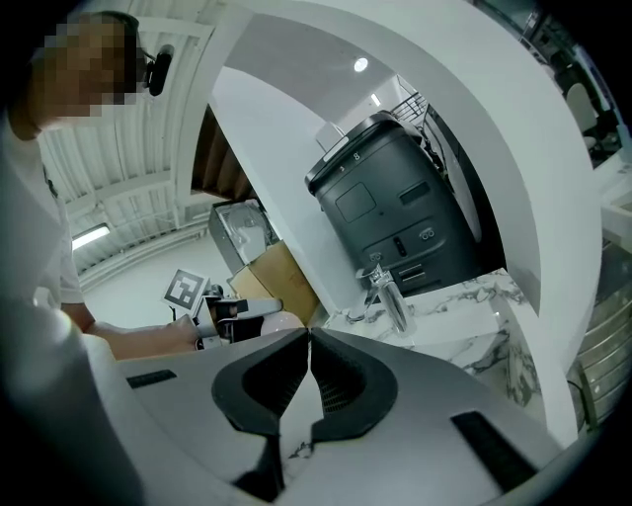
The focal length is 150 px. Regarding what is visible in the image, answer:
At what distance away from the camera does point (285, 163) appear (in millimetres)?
985

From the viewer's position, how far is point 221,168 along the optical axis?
174.4cm

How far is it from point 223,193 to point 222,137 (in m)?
0.951

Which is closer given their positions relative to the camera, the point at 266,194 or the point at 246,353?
the point at 246,353

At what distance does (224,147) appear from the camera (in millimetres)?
1493

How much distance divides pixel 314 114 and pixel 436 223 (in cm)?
308.8

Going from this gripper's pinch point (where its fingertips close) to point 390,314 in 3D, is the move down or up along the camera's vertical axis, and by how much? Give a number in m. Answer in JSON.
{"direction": "down", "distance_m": 0.071}

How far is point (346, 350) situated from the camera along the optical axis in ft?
0.232

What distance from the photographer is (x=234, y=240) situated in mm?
1455

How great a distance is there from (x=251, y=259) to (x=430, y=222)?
4.881 feet

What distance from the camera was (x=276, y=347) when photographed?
7.5cm

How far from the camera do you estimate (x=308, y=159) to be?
48.39 inches

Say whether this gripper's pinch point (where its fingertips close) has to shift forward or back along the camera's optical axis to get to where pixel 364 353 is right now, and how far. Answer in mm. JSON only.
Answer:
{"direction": "back", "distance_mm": 41}

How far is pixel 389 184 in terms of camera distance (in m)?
0.503

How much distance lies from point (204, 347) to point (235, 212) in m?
1.689

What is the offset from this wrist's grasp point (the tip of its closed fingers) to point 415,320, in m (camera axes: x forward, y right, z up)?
(0.164, 0.228, -0.093)

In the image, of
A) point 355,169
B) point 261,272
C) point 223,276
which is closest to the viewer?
point 355,169

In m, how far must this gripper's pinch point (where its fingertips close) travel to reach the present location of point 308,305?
0.777

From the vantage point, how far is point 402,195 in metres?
0.490

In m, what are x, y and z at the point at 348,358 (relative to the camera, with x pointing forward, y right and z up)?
(0.064, 0.017, -0.052)

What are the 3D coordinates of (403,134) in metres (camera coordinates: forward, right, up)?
(0.435, 0.349, 0.459)

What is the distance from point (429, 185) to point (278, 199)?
72.4 cm

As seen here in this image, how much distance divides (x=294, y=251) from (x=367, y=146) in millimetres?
612

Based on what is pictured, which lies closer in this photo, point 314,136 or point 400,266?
point 400,266

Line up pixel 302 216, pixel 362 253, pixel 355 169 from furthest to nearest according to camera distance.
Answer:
pixel 302 216 > pixel 362 253 > pixel 355 169

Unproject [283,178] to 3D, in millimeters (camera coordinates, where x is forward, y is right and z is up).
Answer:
(908, -192, 491)

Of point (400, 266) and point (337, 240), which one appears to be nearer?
point (400, 266)
